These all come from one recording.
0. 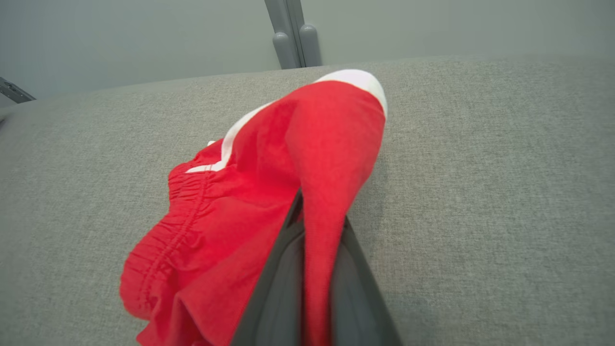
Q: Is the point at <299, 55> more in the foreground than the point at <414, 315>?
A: no
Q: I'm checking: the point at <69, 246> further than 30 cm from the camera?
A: no
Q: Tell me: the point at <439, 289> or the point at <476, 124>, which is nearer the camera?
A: The point at <439, 289>.
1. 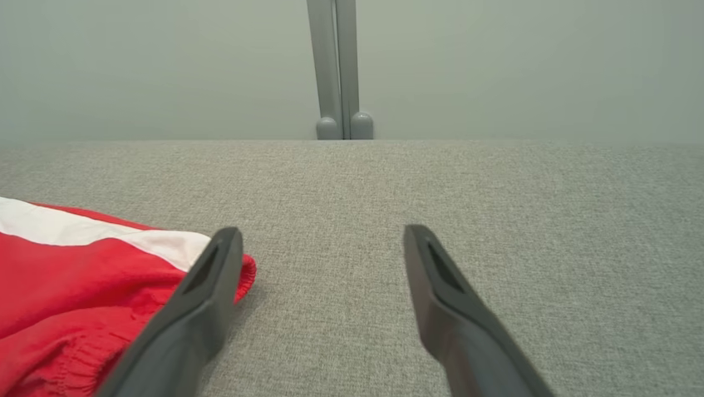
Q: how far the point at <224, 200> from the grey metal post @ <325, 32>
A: Straight line: 40.2 cm.
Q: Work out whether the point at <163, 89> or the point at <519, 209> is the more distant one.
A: The point at <163, 89> lies farther out.
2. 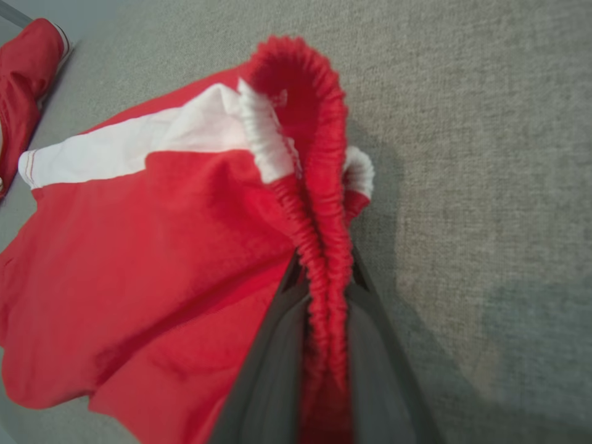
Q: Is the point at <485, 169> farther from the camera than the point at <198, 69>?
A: no
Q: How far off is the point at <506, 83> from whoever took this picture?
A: Around 8.5 cm.
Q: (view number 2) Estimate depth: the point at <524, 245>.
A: It's 7.5 cm away.
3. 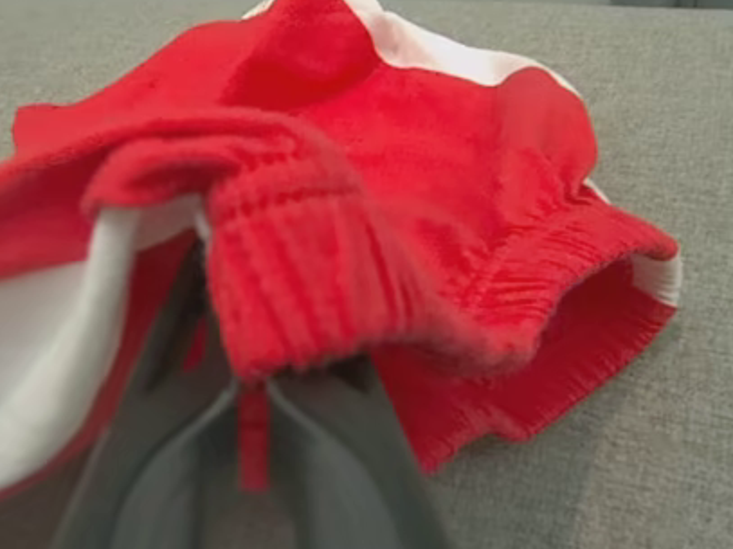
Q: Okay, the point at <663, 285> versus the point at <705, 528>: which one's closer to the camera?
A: The point at <705, 528> is nearer.
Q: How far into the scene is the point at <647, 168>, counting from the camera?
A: About 28.1 cm from the camera.
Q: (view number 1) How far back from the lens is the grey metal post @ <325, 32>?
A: 61.8 cm from the camera.
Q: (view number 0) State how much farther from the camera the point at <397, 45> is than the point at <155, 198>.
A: I'd say 32.2 cm.
